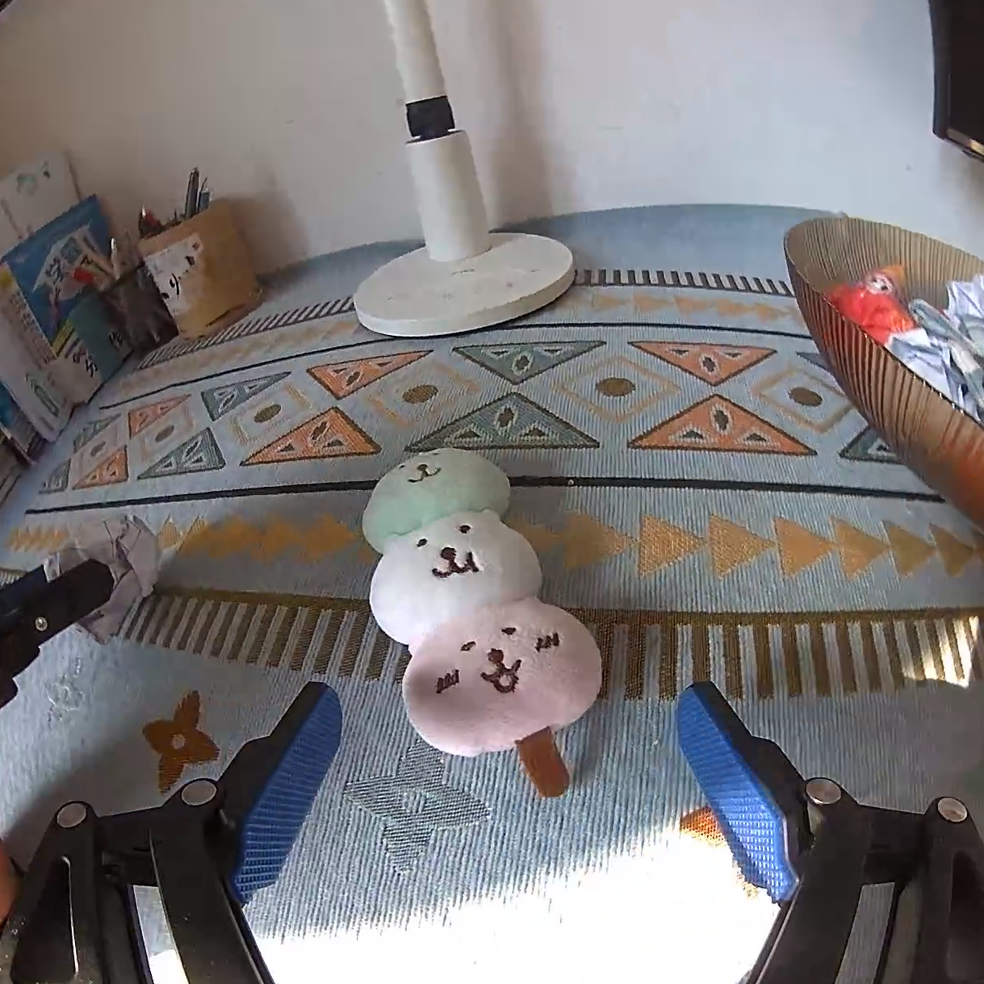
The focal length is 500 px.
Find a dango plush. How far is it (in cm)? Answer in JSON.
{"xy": [468, 597], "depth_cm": 13.7}
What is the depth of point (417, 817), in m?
0.131
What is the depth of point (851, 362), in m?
0.140
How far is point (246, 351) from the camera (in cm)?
33.3
